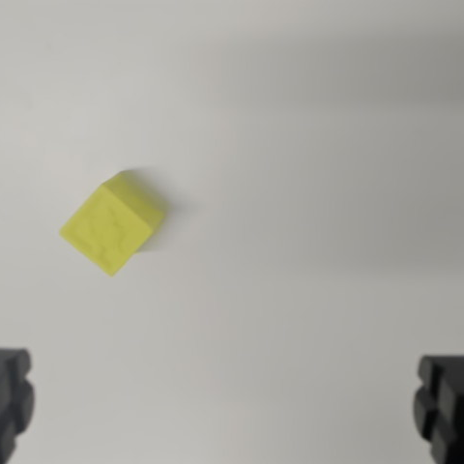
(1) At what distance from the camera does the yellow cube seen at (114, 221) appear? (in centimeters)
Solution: It's roughly 38.0 cm from the lens.
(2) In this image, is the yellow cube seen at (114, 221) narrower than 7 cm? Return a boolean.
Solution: True
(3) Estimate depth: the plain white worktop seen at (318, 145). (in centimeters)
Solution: The camera is 40.7 cm from the plain white worktop seen at (318, 145).
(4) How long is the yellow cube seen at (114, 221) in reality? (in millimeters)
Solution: About 84 mm, I think.
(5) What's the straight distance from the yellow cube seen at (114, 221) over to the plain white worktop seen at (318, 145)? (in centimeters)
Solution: The distance is about 17.7 cm.
